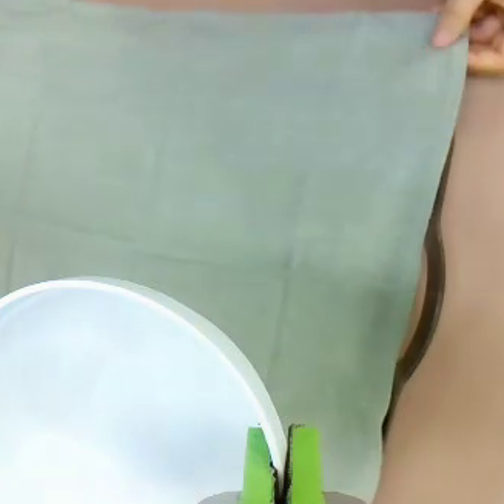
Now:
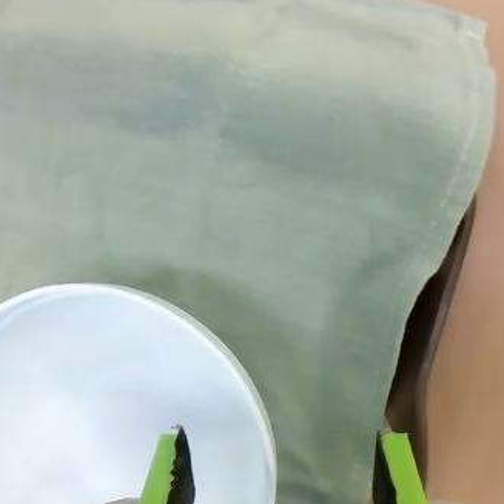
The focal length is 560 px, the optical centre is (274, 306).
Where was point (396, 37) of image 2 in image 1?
[412, 58]
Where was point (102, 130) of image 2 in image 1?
[265, 106]
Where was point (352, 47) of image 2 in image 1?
[391, 63]
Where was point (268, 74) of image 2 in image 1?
[354, 77]
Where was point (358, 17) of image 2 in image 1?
[392, 48]
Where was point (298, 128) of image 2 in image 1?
[369, 102]
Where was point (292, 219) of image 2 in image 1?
[366, 148]
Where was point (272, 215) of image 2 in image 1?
[356, 147]
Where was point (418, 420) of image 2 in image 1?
[439, 238]
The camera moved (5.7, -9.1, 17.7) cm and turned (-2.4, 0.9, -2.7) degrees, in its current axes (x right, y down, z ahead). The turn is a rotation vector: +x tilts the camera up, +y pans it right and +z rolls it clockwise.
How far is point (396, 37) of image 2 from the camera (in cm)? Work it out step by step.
Match in image 1: (412, 58)
Lens distortion: too large to triangulate
Depth: about 17.8 cm
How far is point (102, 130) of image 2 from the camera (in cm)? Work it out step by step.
Match in image 1: (265, 106)
Lens distortion: too large to triangulate
Depth: about 18.9 cm
